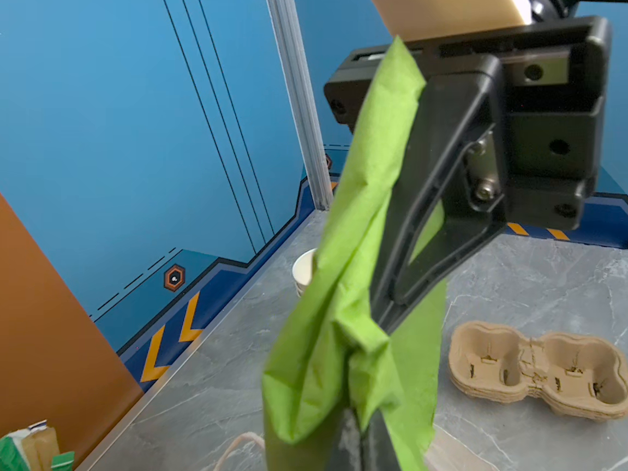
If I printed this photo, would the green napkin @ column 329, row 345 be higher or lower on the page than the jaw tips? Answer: higher
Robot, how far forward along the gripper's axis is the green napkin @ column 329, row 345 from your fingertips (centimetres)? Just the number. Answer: 0.9
